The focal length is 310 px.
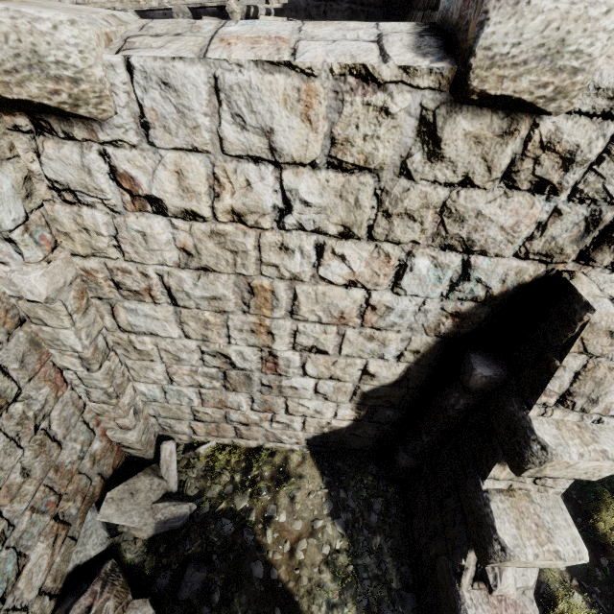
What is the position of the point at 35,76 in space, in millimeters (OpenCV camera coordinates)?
(-1452, -1236, 1645)

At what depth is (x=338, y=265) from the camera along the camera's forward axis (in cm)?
247

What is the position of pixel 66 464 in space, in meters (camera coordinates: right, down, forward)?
(-2.60, 1.71, 3.32)

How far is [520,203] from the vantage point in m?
2.05

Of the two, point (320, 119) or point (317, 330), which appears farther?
point (317, 330)

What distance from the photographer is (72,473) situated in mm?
3436

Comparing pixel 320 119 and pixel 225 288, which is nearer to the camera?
pixel 320 119

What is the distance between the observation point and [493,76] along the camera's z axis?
5.03ft

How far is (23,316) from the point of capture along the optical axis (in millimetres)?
2578

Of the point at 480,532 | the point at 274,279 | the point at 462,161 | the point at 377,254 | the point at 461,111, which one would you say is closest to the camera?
the point at 461,111

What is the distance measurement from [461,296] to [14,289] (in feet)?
11.8

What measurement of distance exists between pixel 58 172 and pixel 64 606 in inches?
170

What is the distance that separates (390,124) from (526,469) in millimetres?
2803

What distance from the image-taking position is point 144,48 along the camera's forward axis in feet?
5.45

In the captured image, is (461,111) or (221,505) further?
(221,505)

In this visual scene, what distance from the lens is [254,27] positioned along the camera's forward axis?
1.86m

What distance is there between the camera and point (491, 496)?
2.91 meters

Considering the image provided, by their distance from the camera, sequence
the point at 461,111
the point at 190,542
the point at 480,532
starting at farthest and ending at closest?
the point at 190,542, the point at 480,532, the point at 461,111

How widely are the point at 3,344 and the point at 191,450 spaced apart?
325 centimetres

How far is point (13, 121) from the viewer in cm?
187

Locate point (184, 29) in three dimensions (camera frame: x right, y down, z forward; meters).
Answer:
(-0.73, -1.67, 1.84)

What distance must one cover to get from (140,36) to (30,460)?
3.51 metres

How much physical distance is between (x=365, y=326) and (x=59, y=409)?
3193 mm
